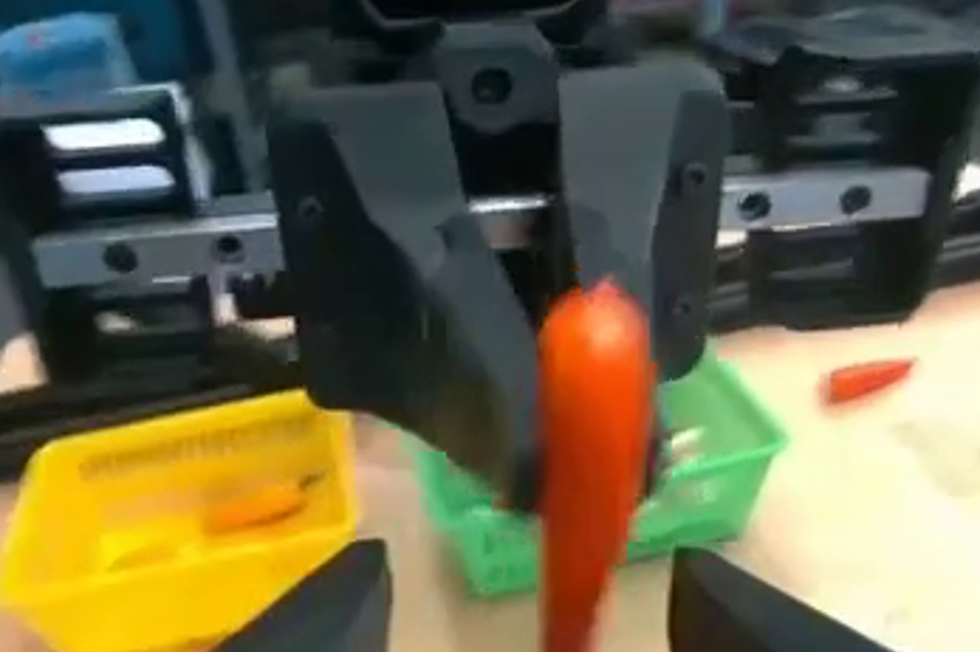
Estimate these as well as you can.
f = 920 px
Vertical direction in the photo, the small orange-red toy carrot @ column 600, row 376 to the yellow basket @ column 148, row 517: down.
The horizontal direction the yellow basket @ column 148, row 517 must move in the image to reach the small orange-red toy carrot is right.
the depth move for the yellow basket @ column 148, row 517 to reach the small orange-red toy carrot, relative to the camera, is closer
